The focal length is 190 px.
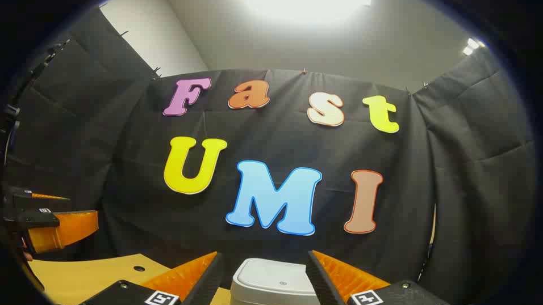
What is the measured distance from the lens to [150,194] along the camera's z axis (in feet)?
2.296

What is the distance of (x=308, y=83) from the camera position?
0.937 meters

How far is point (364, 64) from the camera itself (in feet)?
4.163

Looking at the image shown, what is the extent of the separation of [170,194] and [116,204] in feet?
1.275

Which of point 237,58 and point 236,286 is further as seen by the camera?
point 237,58

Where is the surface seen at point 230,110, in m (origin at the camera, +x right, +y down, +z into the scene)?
(-0.202, -0.249, 0.878)

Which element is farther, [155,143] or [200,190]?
[155,143]

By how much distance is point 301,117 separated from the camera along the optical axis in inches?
32.74

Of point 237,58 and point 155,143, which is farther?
point 237,58

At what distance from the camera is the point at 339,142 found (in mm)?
762

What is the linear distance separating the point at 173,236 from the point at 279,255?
0.474 m

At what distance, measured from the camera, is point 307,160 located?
73.5 centimetres

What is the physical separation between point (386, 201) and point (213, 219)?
753 mm

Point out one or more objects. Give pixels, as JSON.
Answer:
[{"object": "small white garbage bin", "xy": [271, 304]}, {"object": "wooden desktop", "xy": [86, 277]}]

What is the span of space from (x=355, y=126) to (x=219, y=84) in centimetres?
79.1

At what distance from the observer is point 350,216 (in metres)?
0.637

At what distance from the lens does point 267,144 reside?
77.8 centimetres

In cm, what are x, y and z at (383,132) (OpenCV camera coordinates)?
(55.8, -13.5, 77.3)
